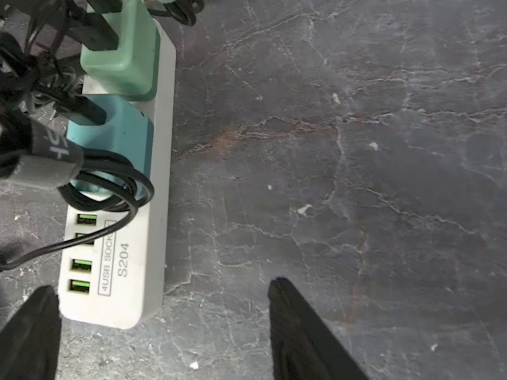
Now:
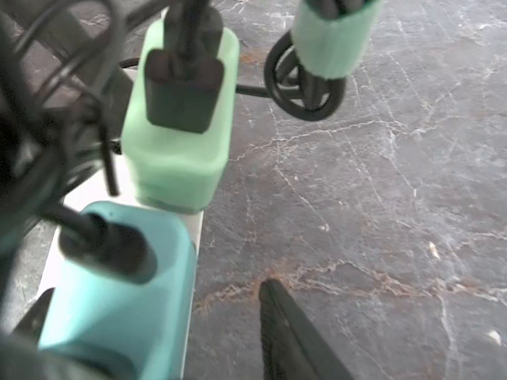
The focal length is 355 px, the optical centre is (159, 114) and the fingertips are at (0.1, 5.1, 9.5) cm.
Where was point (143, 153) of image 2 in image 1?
[90, 67]
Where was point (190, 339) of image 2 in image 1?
[172, 176]
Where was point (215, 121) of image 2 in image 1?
[122, 41]
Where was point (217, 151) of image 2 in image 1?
[124, 56]
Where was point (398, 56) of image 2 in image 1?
out of view
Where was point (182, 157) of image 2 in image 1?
[108, 64]
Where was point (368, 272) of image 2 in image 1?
[288, 120]
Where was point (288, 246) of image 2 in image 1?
[234, 114]
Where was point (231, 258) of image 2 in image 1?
[197, 128]
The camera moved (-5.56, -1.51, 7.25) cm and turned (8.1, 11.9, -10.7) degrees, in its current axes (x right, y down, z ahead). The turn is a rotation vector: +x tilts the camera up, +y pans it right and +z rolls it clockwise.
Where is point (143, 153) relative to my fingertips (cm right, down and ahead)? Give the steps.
Same point in image 1: (90, 67)
Lens distortion: small
With the camera's turn undone = (90, 67) rotated by (-8.1, -11.9, 10.7) degrees = (17, 96)
Parallax in x = 17 - 143 = -126 px
Pixels from centre = 17 - 159 = -142 px
Depth = (focal length * move right - pixels from centre * move ahead) / parallax = (355 * (-5.56) - (-142) * 7.25) / (-126) = (-1973.8 - (-1029.5)) / (-126) = -944.3 / (-126) = 7.5 cm
Right of the camera = (x - centre x) * depth / focal length = (143 - 159) * 7.5 / 355 = -0.3 cm
Down from the camera = (y - centre y) * depth / focal length = (153 - 114) * 7.5 / 355 = 0.8 cm
Offset = (right, down, depth) - fingertips = (-0.3, 0.8, 7.5) - (0.1, 5.1, 9.5) = (-0.4, -4.3, -2.0) cm
Would closing now pinch that exact spot? no
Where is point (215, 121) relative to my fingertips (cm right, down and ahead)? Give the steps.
Same point in image 1: (122, 41)
Lens distortion: small
With the camera's turn undone = (122, 41) rotated by (-8.1, -11.9, 10.7) degrees = (57, 78)
Parallax in x = 57 - 215 = -158 px
Pixels from centre = 57 - 159 = -102 px
Depth = (focal length * move right - pixels from centre * move ahead) / parallax = (355 * (-5.56) - (-102) * 7.25) / (-158) = (-1973.8 - (-739.5)) / (-158) = -1234.3 / (-158) = 7.8 cm
Right of the camera = (x - centre x) * depth / focal length = (215 - 159) * 7.8 / 355 = 1.2 cm
Down from the camera = (y - centre y) * depth / focal length = (121 - 114) * 7.8 / 355 = 0.2 cm
Offset = (right, down, depth) - fingertips = (1.2, 0.2, 7.8) - (0.1, 5.1, 9.5) = (1.1, -4.9, -1.7) cm
Would closing now pinch that exact spot? no
